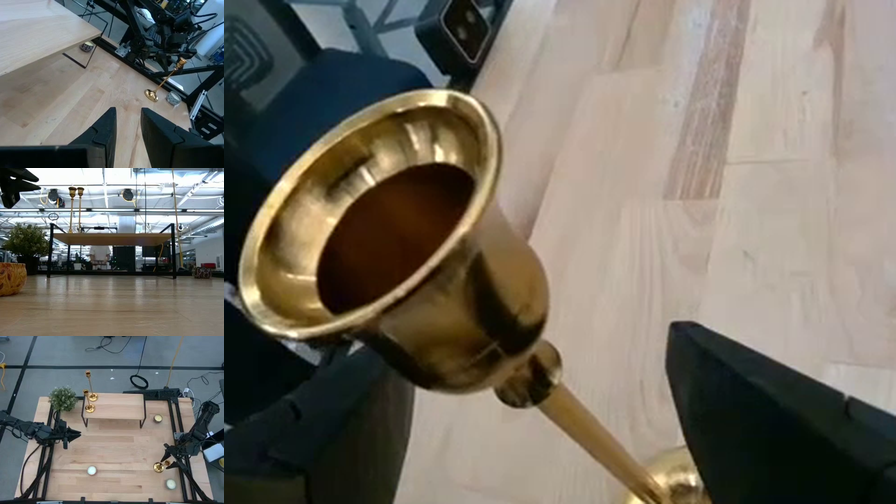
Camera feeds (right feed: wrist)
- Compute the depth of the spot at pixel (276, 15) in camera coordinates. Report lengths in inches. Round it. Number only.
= 46
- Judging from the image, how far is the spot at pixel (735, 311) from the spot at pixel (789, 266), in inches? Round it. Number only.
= 1
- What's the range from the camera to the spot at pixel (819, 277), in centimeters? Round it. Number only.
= 25
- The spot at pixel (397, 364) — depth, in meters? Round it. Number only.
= 0.06
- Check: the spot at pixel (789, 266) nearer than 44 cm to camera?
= Yes.
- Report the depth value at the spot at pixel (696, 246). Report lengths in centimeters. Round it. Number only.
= 27
